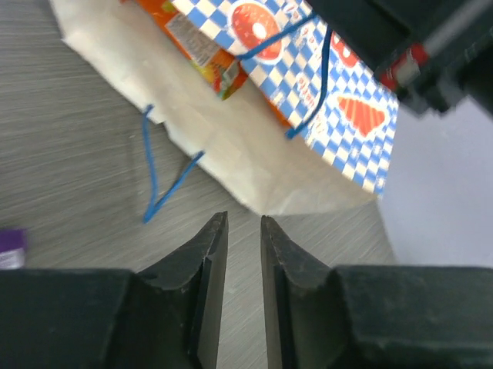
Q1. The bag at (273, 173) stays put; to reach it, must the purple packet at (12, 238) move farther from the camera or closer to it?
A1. Farther.

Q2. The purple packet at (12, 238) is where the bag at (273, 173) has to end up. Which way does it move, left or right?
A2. Left.

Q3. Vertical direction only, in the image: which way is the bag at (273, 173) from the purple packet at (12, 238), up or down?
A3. Up.

